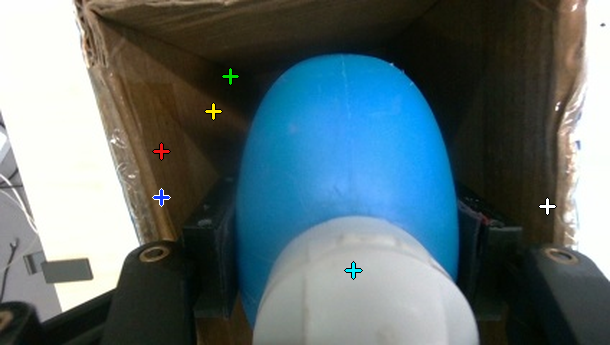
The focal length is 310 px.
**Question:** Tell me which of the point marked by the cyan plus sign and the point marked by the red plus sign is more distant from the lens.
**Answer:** the point marked by the red plus sign

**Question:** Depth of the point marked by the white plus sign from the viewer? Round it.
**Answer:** 7 cm

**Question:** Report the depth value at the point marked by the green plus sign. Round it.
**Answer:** 15 cm

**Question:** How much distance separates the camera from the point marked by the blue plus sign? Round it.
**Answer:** 8 cm

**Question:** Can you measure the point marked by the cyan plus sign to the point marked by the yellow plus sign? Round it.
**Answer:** 10 cm

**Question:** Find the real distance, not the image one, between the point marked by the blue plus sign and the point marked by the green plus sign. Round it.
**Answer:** 9 cm

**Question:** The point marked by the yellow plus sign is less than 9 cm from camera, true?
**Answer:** no

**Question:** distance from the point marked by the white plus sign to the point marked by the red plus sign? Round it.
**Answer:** 9 cm

